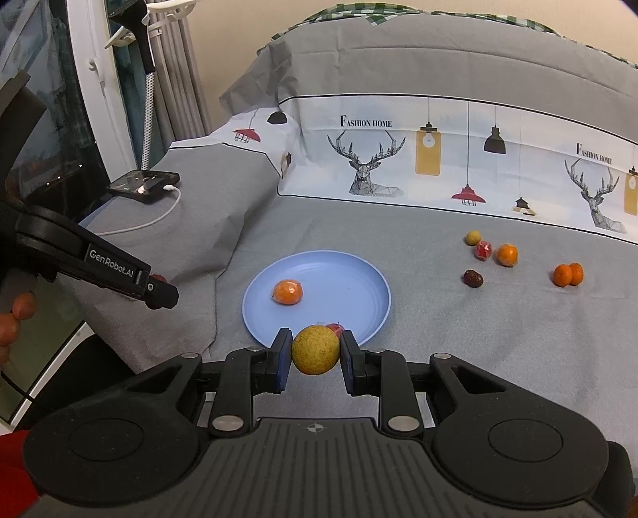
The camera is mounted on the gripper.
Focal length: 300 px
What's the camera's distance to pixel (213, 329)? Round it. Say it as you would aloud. thirty-eight centimetres
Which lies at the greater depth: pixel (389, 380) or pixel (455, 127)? pixel (455, 127)
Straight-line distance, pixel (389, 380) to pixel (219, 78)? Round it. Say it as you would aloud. one hundred twenty centimetres
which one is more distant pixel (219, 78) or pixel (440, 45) pixel (219, 78)
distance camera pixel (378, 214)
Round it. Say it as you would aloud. fifty-nine centimetres
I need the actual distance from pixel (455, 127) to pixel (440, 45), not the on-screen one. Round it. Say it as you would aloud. twenty-one centimetres
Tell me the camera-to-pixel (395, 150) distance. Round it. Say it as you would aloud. sixty-six centimetres
